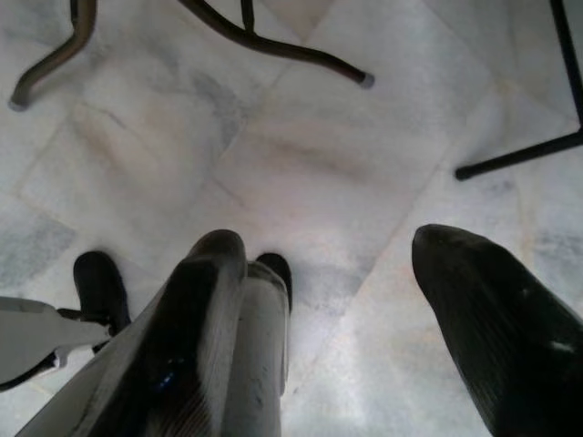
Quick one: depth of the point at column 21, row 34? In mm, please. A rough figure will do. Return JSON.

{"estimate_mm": 677}

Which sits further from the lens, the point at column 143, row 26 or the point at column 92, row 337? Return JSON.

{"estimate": "point at column 143, row 26"}

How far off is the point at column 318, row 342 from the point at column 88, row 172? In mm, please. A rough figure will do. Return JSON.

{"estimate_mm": 503}

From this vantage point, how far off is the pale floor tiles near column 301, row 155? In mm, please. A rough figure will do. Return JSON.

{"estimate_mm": 654}

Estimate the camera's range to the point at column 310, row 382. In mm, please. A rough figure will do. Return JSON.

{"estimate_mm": 616}

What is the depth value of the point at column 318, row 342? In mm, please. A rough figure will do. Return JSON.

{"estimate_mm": 622}

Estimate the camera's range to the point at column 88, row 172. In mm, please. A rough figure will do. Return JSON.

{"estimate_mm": 650}

